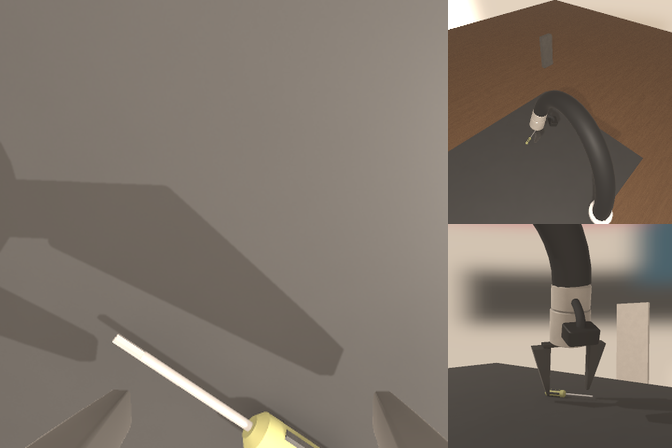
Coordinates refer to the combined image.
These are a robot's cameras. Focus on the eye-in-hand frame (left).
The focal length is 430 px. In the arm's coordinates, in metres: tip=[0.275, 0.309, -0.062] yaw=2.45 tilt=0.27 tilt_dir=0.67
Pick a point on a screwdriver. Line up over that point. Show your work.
Screwdriver: at (267, 439)
Spot straight below the gripper: (258, 368)
Error right in the image ≈ 0.004 m
Error up in the image ≈ -0.017 m
Image right, in the arm's axes = (cos(yaw), sin(yaw)) = (cos(2.45), sin(2.45)) = (-0.770, 0.638)
Image up, in the arm's axes = (-sin(yaw), cos(yaw)) = (-0.638, -0.770)
Move = error right × image right + error up × image up = 0.004 × (-0.770, 0.638) + (-0.017) × (-0.638, -0.770) = (0.008, 0.016) m
Goal = tip + move = (0.275, 0.309) + (0.008, 0.016) = (0.283, 0.325) m
Length of the move = √(0.008² + 0.016²) = 0.018 m
Lined up before the move (within 0.02 m)? 0.018 < 0.02, so yes
